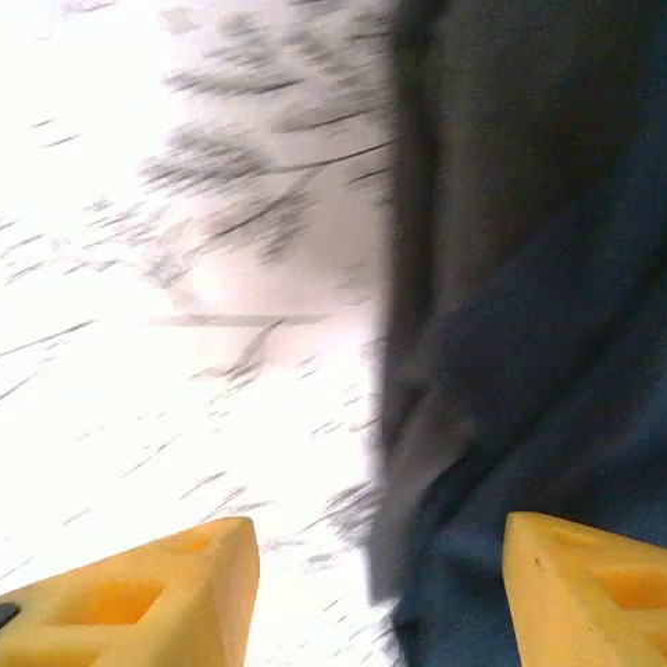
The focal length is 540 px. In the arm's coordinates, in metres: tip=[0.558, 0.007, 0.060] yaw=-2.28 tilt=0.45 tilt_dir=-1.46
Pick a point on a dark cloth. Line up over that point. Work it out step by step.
Dark cloth: pixel (621, 278)
Where the gripper would land: (327, 462)
Gap right in the picture ≈ 0.043 m
Gap up in the picture ≈ 0.044 m
Picture right, in the arm's axes = (cos(yaw), sin(yaw)) = (cos(-2.28), sin(-2.28)) = (-0.651, -0.759)
Picture up, in the arm's axes = (-sin(yaw), cos(yaw)) = (0.759, -0.651)
Move = gap right × picture right + gap up × picture up = 0.043 × (-0.651, -0.759) + 0.044 × (0.759, -0.651) = (0.005, -0.061) m
Goal = tip + move = (0.558, 0.007) + (0.005, -0.061) = (0.563, -0.054) m
Distance to move = √(0.005² + (-0.061)²) = 0.061 m
Lined up to begin with (within 0.02 m)? 0.061 ≥ 0.02, so no
